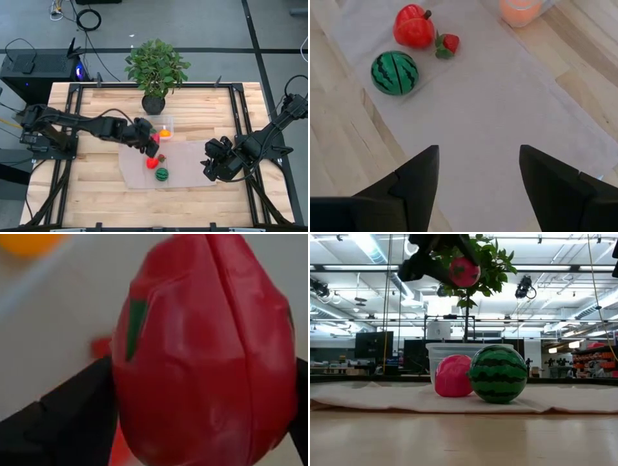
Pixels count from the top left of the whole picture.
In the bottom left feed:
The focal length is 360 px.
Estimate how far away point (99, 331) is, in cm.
29.0
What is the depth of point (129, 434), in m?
0.089
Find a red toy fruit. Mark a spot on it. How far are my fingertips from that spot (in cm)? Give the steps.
Where the fingertips would meet: pixel (201, 375), depth ~ 11.0 cm
Red toy fruit: pixel (205, 351), depth ~ 7.4 cm
Ahead = object depth - fingertip depth = 7.4 - 11.0 = -3.6 cm
Right of the fingertips ~ -0.2 cm
Down from the fingertips ~ -1.1 cm
Total distance = sqrt(ahead**2 + right**2 + down**2) = sqrt((-3.6)**2 + (-0.2)**2 + (-1.1)**2) = 3.8 cm
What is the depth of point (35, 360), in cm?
26.4
